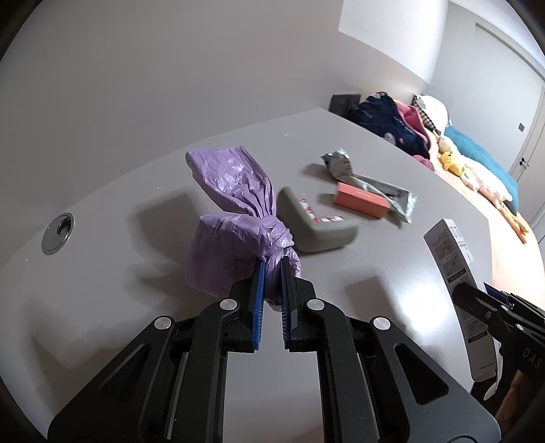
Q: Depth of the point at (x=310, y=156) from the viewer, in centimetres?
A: Approx. 30.5 cm.
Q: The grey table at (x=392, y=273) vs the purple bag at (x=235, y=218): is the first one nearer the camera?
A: Nope.
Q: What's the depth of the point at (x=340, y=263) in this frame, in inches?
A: Approx. 7.4 in.
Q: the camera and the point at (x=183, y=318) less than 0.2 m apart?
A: Yep.
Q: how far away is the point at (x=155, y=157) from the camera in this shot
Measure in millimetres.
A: Approx. 262 mm.
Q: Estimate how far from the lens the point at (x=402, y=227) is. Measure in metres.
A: Approx. 0.228 m.
